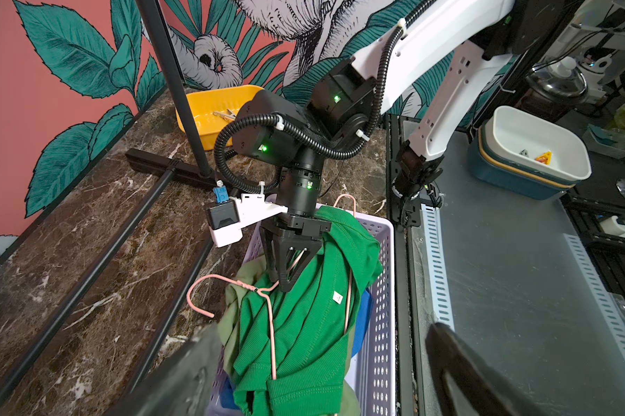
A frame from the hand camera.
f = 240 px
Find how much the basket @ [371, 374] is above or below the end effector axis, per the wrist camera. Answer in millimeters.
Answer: 320 mm down
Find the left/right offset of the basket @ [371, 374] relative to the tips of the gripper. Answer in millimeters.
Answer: 83 mm right
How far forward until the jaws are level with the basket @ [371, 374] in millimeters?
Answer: 158 mm
